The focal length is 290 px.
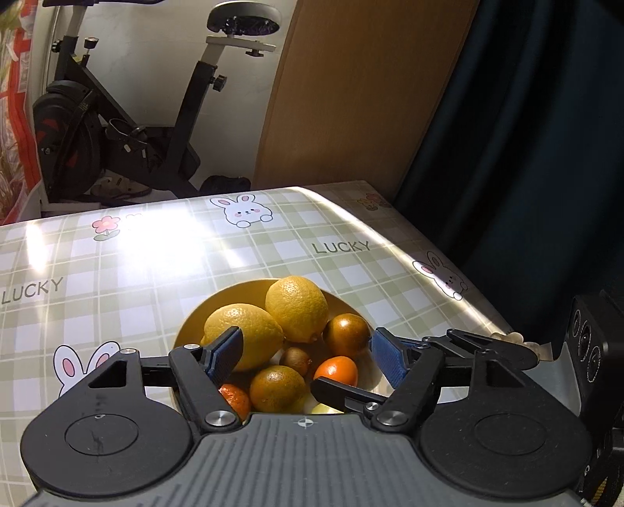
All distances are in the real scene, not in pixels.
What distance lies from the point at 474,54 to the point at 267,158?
47.4cm

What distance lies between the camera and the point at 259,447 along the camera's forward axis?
5.1 centimetres

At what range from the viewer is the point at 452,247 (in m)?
0.526

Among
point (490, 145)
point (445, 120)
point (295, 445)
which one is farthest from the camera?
point (445, 120)

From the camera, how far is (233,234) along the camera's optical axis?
365 millimetres

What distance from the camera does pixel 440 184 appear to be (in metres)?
0.531

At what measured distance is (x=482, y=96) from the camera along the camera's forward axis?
0.406 metres

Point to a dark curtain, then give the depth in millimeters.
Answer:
(527, 137), 346 millimeters

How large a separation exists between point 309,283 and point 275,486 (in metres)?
0.220

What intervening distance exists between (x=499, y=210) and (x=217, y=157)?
44.10 inches

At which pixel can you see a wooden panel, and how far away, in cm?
[351,98], 47.7 cm

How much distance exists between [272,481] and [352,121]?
1.878 ft

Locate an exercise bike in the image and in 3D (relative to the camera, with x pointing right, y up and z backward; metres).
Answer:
(117, 129), at (-0.501, 0.357, -0.596)

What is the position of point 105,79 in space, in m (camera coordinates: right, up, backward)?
(-0.846, 0.775, -0.822)

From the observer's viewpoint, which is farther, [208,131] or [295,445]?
[208,131]

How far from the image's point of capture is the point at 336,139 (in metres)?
0.540

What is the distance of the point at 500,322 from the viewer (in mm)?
382

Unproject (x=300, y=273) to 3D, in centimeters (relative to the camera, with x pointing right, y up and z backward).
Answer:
(-0.7, -1.2, -34.4)

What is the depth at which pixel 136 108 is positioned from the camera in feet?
3.131

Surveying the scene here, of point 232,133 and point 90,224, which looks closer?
point 90,224

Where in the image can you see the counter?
(148, 273)

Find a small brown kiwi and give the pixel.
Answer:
(295, 357)
